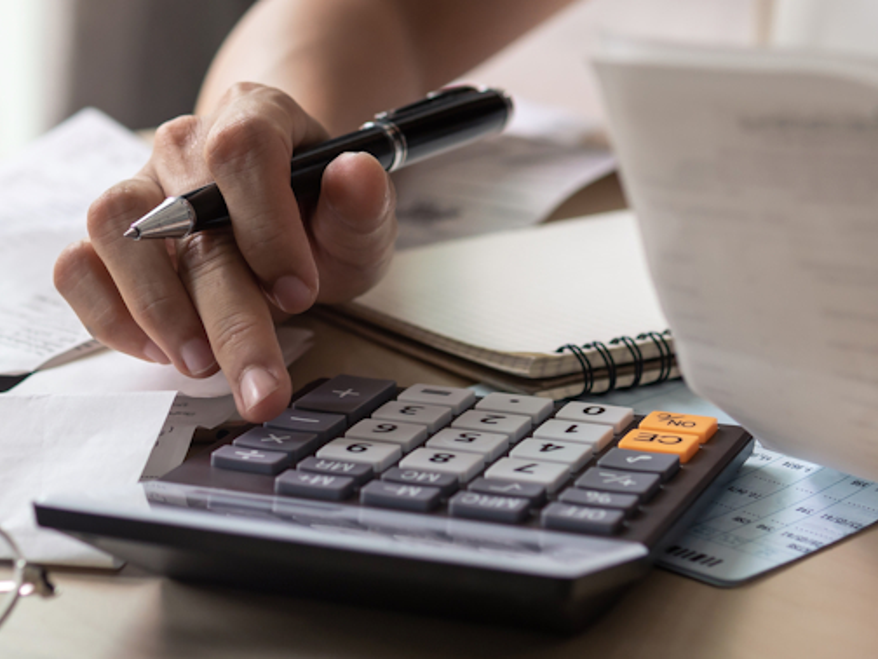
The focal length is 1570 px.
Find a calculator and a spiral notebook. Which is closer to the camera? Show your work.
Calculator: at (425, 502), depth ≈ 34.4 cm
Spiral notebook: at (526, 307), depth ≈ 49.1 cm
Comparison: 34.4 < 49.1
Answer: calculator
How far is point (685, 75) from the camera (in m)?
0.308
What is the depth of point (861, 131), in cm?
29.9
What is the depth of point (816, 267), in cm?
31.8
